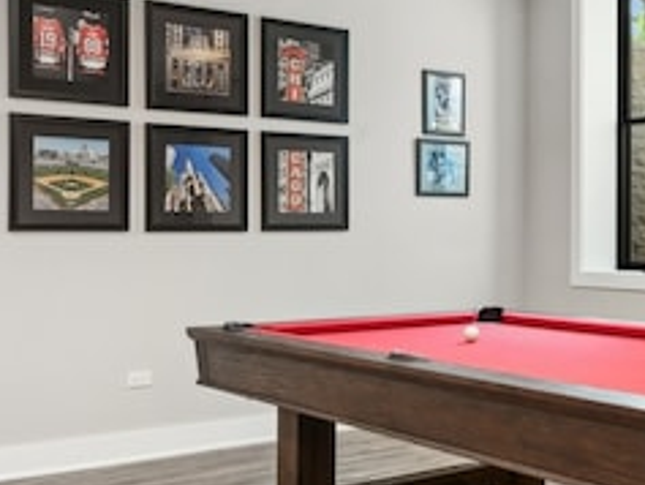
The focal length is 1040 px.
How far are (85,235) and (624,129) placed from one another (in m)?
3.10

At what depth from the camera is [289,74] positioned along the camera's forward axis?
558 centimetres

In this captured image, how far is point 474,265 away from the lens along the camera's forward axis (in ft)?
20.6

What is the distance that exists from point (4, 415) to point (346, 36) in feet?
8.36

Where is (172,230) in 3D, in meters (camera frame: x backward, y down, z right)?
(-5.29, -0.06, -0.70)

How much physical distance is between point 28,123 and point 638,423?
3.67m

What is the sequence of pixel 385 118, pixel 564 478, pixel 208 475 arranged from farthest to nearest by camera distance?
pixel 385 118
pixel 208 475
pixel 564 478

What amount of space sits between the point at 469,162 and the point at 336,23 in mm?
1183

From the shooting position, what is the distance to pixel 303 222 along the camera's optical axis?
5.64 metres

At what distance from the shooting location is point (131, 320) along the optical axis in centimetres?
521

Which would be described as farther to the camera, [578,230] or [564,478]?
[578,230]

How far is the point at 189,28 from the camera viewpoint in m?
5.30

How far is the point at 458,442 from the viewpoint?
238cm

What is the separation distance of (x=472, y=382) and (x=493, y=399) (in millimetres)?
62

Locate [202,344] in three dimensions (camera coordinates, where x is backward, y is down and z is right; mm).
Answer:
(-3595, 337, -380)

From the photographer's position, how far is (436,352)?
302 centimetres

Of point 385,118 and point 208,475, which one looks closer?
point 208,475

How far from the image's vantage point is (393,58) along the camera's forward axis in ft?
19.5

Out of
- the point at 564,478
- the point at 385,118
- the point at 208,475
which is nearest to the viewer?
the point at 564,478

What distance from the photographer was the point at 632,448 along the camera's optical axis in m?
1.89

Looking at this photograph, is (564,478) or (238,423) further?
(238,423)

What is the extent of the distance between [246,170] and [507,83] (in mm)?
1872

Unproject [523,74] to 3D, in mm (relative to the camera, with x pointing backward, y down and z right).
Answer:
(-6449, -1059, 1268)
